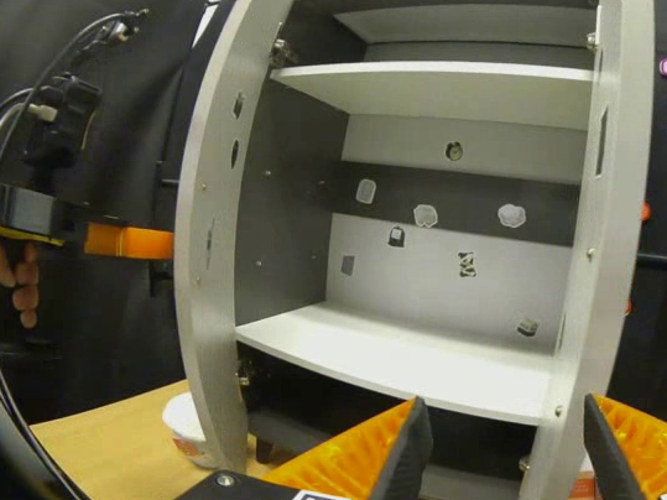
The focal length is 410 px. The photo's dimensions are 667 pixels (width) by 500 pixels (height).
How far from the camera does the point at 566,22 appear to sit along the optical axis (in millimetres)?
408

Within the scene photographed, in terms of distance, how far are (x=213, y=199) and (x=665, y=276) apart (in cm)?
81.1

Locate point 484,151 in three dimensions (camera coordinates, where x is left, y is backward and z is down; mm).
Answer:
(-249, -613, -191)

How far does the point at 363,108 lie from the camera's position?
66.2cm

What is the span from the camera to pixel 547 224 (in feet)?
1.871

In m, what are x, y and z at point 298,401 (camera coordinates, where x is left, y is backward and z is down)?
(0.088, -0.696, 0.312)

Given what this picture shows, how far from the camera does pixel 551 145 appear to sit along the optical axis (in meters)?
0.547

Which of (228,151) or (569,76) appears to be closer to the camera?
(569,76)

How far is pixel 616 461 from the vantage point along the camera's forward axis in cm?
7.5

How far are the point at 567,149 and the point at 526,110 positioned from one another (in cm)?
13.8

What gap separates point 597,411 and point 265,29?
1.980ft

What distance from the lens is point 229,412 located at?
1.915 feet

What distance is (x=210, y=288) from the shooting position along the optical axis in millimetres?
536

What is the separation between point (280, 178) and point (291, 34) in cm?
26.5

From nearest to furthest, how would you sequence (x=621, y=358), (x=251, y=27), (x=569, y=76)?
1. (x=569, y=76)
2. (x=251, y=27)
3. (x=621, y=358)

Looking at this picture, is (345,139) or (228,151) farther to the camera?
(345,139)

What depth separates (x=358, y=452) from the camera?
0.382 ft

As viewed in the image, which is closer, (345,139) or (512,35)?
(512,35)

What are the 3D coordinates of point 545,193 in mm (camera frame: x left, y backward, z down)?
(-339, -566, -104)

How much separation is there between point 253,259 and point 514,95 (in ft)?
1.561

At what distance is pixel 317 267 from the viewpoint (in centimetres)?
78.6

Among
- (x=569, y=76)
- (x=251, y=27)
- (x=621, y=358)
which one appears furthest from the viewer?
(x=621, y=358)

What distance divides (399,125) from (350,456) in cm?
67.4
